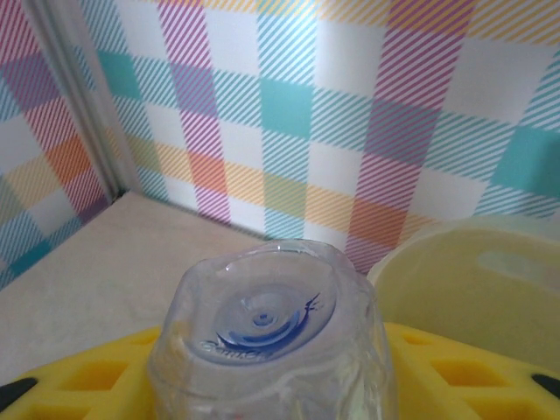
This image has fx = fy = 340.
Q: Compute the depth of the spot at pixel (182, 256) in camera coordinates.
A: ~70.4 cm
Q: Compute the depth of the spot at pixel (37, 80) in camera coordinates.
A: ~64.9 cm
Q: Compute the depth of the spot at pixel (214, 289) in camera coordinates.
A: ~9.3 cm
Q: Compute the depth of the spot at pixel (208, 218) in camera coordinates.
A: ~80.2 cm
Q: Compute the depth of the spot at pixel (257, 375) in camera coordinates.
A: ~6.8 cm
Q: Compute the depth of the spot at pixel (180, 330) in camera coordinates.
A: ~8.2 cm
